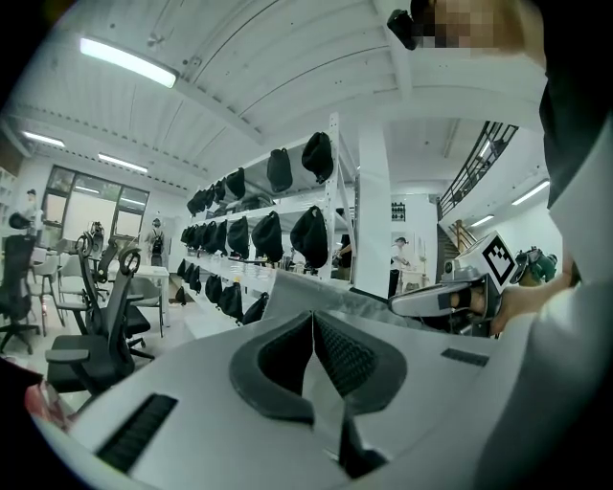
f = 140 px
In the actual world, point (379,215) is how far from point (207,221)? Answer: Best guess: 4.8 ft.
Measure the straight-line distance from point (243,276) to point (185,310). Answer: About 7.3 ft, straight-line.
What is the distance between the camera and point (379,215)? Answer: Roughly 3.1 ft.
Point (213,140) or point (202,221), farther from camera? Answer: Point (213,140).
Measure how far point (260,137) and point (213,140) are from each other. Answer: I'd say 2.9 ft.
